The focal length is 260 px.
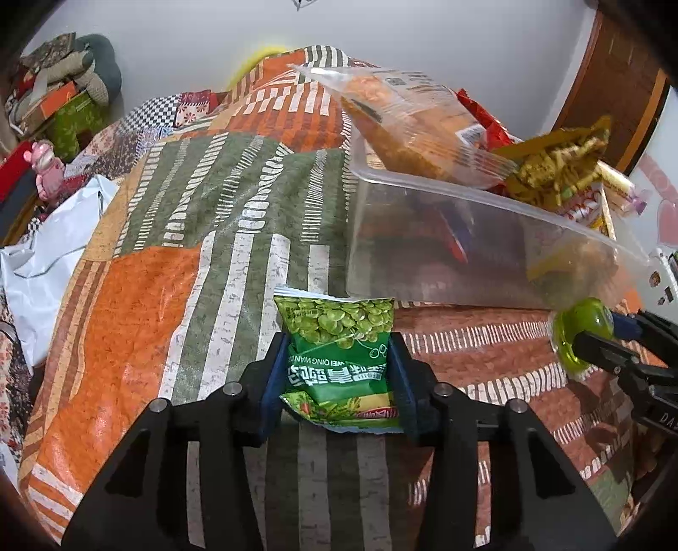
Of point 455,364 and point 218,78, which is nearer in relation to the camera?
point 455,364

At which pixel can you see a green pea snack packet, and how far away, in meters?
(339, 352), 0.103 meters

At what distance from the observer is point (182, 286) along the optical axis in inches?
4.95

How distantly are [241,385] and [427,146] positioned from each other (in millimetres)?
102

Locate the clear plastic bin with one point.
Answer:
(466, 237)

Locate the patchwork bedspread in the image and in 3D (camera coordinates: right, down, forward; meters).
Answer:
(169, 254), at (-0.106, -0.012, 0.138)

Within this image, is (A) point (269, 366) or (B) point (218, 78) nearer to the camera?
(A) point (269, 366)

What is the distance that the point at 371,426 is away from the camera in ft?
0.293

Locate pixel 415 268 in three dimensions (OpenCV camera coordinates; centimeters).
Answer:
(3.4, -0.2, 11.3)

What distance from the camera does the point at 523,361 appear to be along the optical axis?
0.380ft

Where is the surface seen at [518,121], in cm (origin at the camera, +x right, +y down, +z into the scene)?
(137.4, -116.9, 139.4)

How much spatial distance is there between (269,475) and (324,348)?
5.8 centimetres

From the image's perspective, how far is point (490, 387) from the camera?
10.6cm

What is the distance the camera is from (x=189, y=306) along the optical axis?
0.390 feet

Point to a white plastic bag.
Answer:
(51, 254)

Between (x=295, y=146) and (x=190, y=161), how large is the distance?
3.80 inches

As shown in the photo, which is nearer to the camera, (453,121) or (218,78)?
(453,121)

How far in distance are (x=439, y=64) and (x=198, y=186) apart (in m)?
1.636

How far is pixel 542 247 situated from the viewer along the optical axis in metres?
0.094

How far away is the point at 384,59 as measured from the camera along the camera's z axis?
1.054 metres

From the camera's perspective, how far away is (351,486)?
0.076 metres
